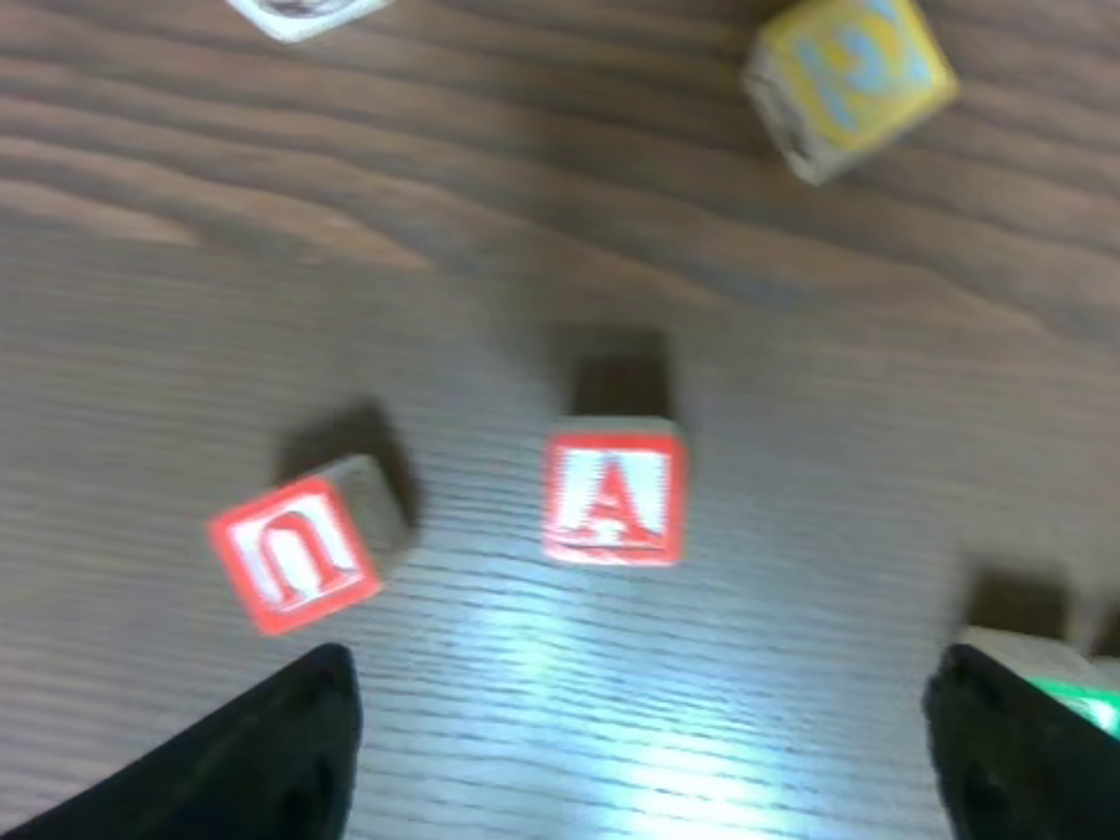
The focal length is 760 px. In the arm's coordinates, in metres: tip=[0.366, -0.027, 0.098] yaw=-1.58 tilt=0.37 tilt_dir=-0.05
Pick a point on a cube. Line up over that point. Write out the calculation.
Cube: pixel (614, 456)
Going straight down, the gripper lands at: (628, 539)
Offset right in the image ~ -0.003 m
Offset up in the image ~ 0.019 m
Image right, in the arm's axes = (cos(yaw), sin(yaw)) = (cos(-1.58), sin(-1.58)) = (-0.009, -1.000)
Image up, in the arm's axes = (-sin(yaw), cos(yaw)) = (1.000, -0.009)
Move = offset right * image right + offset up * image up = -0.003 * (-0.009, -1.000) + 0.019 * (1.000, -0.009) = (0.019, 0.003) m
New position = tip + move = (0.366, -0.027) + (0.019, 0.003) = (0.385, -0.024) m
Distance to move = sqrt(0.019**2 + 0.003**2) = 0.019 m
Lined up before moving (within 0.02 m)? 0.019 < 0.02, so yes
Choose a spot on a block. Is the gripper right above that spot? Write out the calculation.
Block: pixel (309, 540)
Going straight down, the gripper lands at: (628, 539)
Offset right in the image ~ -0.073 m
Offset up in the image ~ -0.001 m
Image right, in the arm's axes = (cos(yaw), sin(yaw)) = (cos(-1.58), sin(-1.58)) = (-0.009, -1.000)
Image up, in the arm's axes = (-sin(yaw), cos(yaw)) = (1.000, -0.009)
Move = offset right * image right + offset up * image up = -0.073 * (-0.009, -1.000) + (-0.001) * (1.000, -0.009) = (0.000, 0.073) m
New position = tip + move = (0.366, -0.027) + (0.000, 0.073) = (0.366, 0.046) m
Distance to move = sqrt(0.000**2 + 0.073**2) = 0.073 m
Lined up (within 0.02 m)? 0.073 >= 0.02, so no
